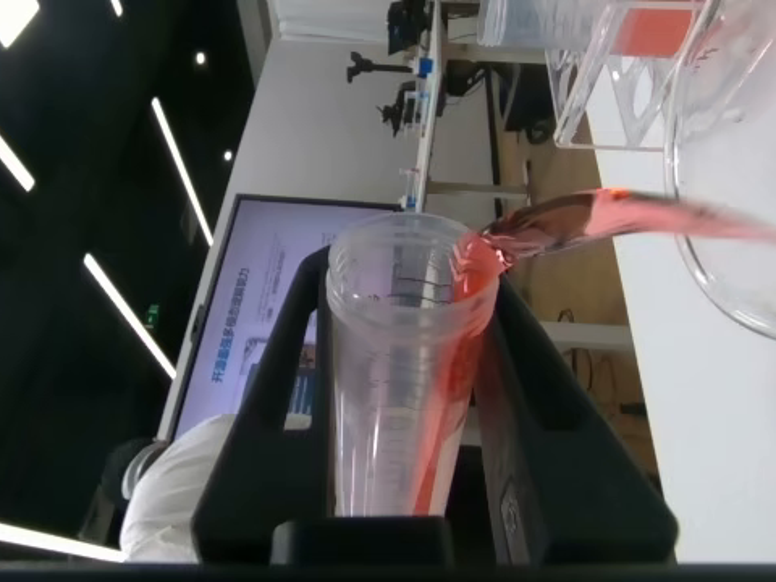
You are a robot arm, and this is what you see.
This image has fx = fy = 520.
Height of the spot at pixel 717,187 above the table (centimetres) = 0.0
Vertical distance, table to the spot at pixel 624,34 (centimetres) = 5.7
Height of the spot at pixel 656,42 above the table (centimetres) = 4.1
